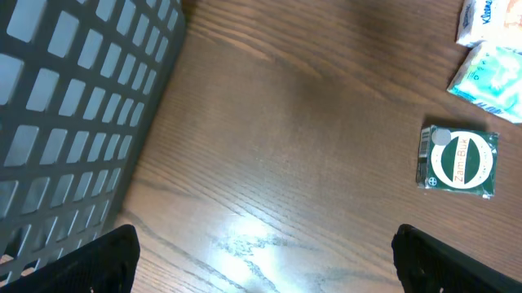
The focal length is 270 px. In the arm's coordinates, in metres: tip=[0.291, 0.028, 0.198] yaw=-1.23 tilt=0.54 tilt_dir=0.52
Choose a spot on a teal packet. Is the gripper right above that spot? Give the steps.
Teal packet: pixel (486, 82)
Spot straight below the gripper: (280, 191)
Gap right in the picture ≈ 0.199 m
Gap up in the picture ≈ 0.111 m
Picture right, in the arm's axes = (cos(yaw), sin(yaw)) = (cos(-1.23), sin(-1.23)) = (0.334, -0.942)
Picture up, in the arm's axes = (-sin(yaw), cos(yaw)) = (0.942, 0.334)
Move = gap right × picture right + gap up × picture up = 0.199 × (0.334, -0.942) + 0.111 × (0.942, 0.334) = (0.171, -0.150) m
Goal = tip + move = (0.291, 0.028) + (0.171, -0.150) = (0.462, -0.122) m
Length of the move = √(0.171² + (-0.150)²) = 0.227 m
Lined up (within 0.02 m)? 0.227 ≥ 0.02, so no
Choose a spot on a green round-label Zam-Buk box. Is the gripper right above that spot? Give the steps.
Green round-label Zam-Buk box: pixel (457, 150)
Spot straight below the gripper: (280, 191)
Gap right in the picture ≈ 0.174 m
Gap up in the picture ≈ 0.044 m
Picture right, in the arm's axes = (cos(yaw), sin(yaw)) = (cos(-1.23), sin(-1.23)) = (0.334, -0.942)
Picture up, in the arm's axes = (-sin(yaw), cos(yaw)) = (0.942, 0.334)
Move = gap right × picture right + gap up × picture up = 0.174 × (0.334, -0.942) + 0.044 × (0.942, 0.334) = (0.100, -0.149) m
Goal = tip + move = (0.291, 0.028) + (0.100, -0.149) = (0.391, -0.121) m
Length of the move = √(0.100² + (-0.149)²) = 0.179 m
Lined up (within 0.02 m)? 0.179 ≥ 0.02, so no
